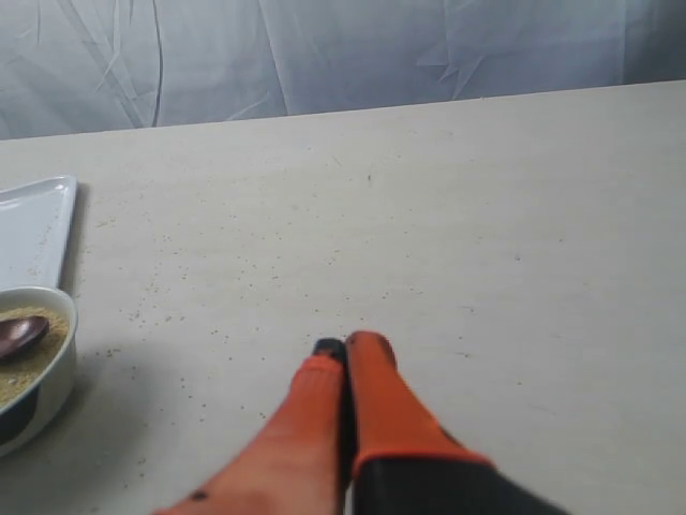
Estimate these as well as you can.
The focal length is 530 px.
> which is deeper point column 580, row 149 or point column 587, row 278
Looks like point column 580, row 149.
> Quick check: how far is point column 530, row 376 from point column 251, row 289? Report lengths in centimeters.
It comes to 20.6 cm.
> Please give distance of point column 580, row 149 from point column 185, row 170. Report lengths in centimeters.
40.3 cm or so.
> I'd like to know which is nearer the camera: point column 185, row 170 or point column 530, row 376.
Point column 530, row 376 is the nearer one.
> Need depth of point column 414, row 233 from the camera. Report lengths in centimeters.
Close to 42.9 cm.
